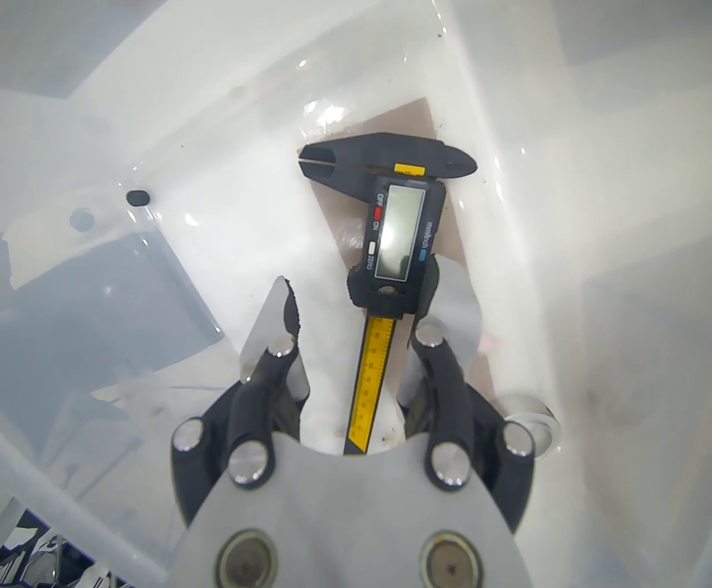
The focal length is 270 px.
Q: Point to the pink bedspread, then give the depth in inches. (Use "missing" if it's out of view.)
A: missing
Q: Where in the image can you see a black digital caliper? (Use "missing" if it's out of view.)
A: (401, 235)
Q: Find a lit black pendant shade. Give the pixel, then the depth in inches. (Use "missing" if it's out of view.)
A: missing
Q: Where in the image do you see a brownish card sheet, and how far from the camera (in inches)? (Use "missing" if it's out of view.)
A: (423, 122), 4 inches
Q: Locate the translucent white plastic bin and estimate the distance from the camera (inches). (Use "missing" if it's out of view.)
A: (499, 166), 5 inches
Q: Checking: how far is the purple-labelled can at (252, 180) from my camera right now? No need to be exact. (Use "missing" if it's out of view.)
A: missing
